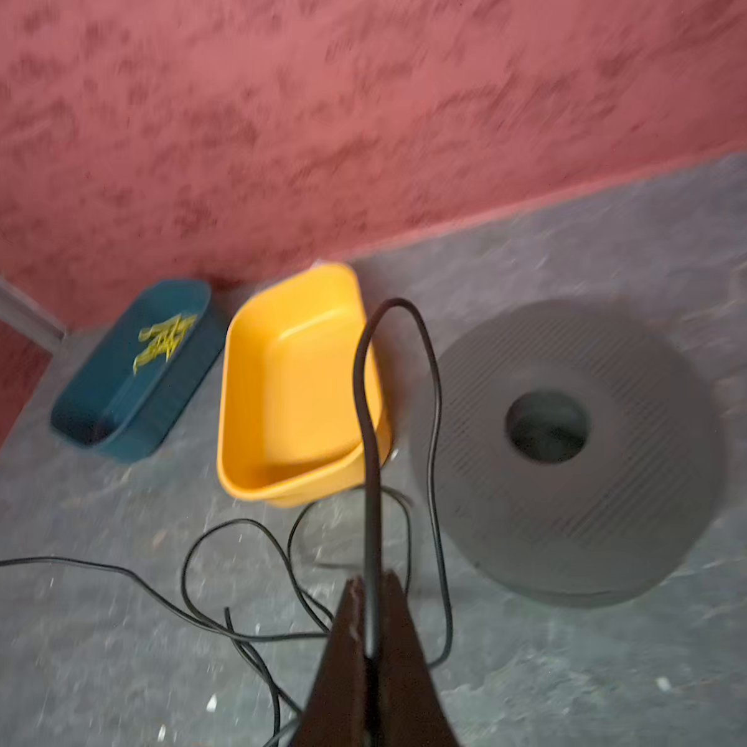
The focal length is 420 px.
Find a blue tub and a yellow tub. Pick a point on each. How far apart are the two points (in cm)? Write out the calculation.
Blue tub: at (124, 431), depth ≈ 47.6 cm
Yellow tub: at (291, 447), depth ≈ 45.2 cm
Difference in the image plane ≈ 19.3 cm
Depth difference = 47.6 - 45.2 = 2.4 cm
Straight-line distance = √(difference in the image plane² + depth difference²) = √(19.3² + 2.4²) = 19.4 cm
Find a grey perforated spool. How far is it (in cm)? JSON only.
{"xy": [581, 462], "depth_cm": 27.7}
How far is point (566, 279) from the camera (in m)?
0.441
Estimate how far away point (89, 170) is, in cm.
54.5
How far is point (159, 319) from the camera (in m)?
0.641
